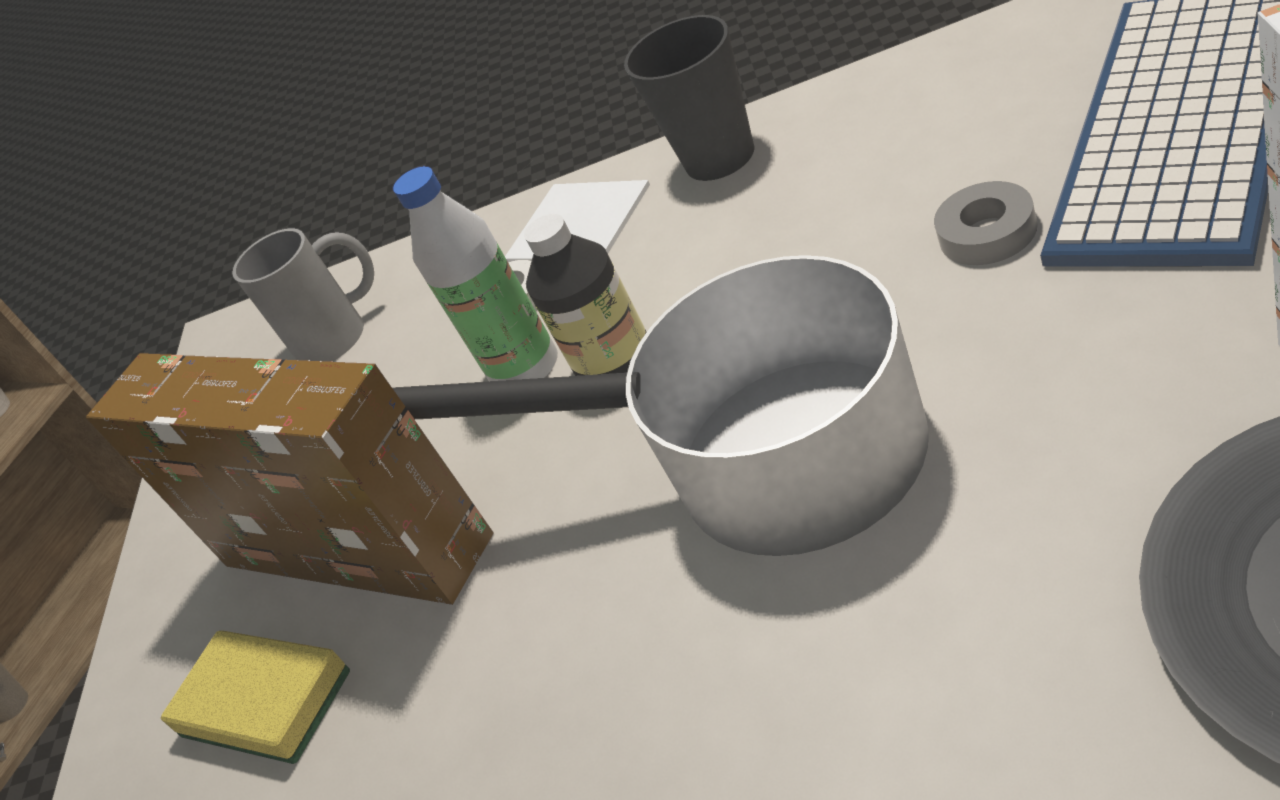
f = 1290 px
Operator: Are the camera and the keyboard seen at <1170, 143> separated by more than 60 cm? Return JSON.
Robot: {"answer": true}
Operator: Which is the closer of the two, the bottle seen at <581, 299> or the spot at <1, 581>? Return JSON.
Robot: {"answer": "bottle seen at <581, 299>"}
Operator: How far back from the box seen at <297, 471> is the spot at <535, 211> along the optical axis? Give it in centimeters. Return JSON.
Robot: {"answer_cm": 35.9}
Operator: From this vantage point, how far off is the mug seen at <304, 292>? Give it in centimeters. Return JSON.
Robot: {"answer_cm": 107.6}
